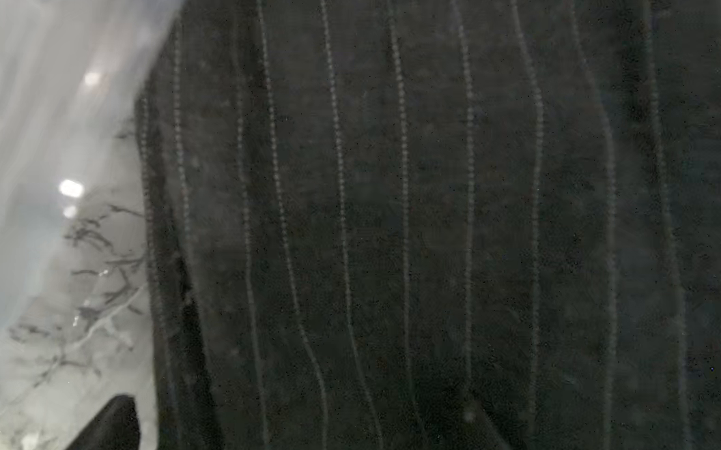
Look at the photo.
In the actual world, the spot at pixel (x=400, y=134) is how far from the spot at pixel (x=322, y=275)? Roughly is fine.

The distance is about 31mm.

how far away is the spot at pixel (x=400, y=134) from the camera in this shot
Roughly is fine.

Around 93mm.

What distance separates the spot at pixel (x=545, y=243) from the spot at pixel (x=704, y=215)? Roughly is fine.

Estimated: 27mm.

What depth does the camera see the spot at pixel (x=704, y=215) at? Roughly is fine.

It's roughly 92mm from the lens.

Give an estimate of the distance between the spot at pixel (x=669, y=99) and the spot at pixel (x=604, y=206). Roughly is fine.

Roughly 22mm in a straight line.

